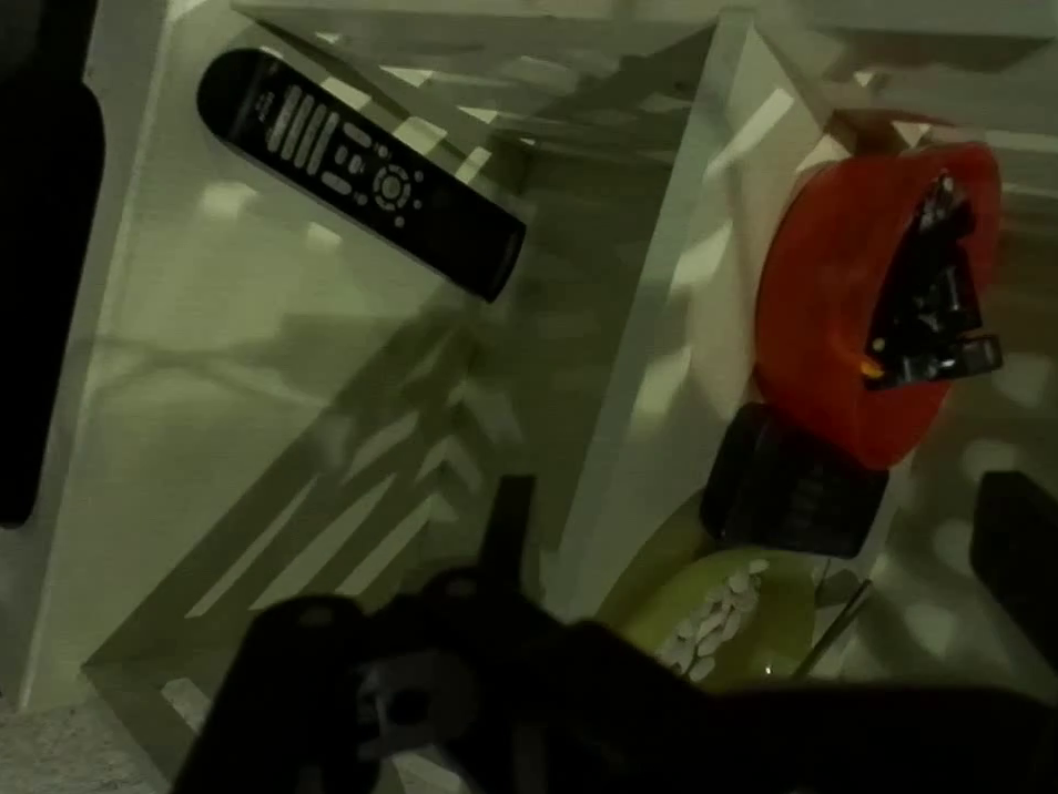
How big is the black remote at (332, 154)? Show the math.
Actual span ≈ 23.1 cm
Edge pixels: (206, 70), (510, 272)
Span in the image = √((510 - 206)² + (272 - 70)²) = 365 px
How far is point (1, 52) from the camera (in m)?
0.422
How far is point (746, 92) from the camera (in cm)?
24.1
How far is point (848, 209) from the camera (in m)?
0.265
